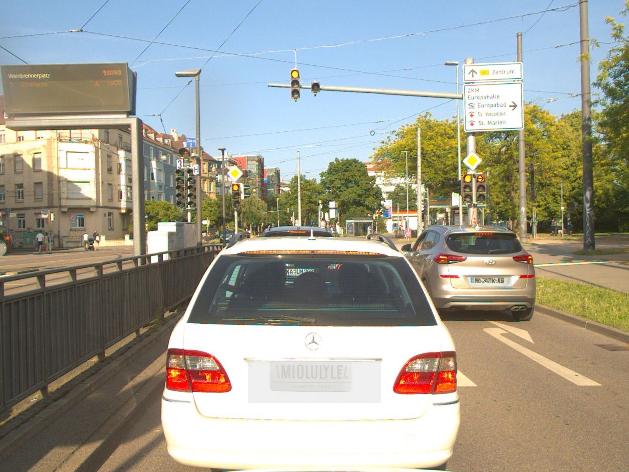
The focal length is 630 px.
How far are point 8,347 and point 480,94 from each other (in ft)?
55.7

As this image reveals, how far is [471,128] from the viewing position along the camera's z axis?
750 inches

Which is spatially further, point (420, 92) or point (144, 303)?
point (420, 92)

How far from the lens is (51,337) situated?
5.00 metres

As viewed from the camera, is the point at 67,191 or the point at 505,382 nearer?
the point at 505,382

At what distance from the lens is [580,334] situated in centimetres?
971

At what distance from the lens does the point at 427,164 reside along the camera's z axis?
227 feet

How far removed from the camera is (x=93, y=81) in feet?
27.4

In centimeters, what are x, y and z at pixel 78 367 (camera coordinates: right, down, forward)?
(-210, 112, 566)

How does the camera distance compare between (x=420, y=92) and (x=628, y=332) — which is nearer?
(x=628, y=332)

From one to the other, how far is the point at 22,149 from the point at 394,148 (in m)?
43.6

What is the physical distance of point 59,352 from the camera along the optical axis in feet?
17.3

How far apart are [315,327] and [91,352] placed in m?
3.46

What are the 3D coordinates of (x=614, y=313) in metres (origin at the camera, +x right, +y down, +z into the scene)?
(5.02, 1.24, 10.63)

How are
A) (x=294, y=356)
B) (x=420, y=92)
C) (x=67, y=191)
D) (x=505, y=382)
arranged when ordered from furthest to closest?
(x=67, y=191) → (x=420, y=92) → (x=505, y=382) → (x=294, y=356)

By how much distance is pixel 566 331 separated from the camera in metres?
9.88

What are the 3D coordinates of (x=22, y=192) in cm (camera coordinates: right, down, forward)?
(-3601, -513, 7834)

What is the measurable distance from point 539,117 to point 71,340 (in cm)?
4929

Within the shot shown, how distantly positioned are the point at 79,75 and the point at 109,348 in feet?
12.3

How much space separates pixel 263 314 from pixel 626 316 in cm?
861

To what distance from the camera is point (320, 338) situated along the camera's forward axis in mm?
3271

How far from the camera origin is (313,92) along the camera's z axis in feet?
62.0

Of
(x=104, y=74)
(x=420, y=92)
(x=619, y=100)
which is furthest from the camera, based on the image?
(x=619, y=100)
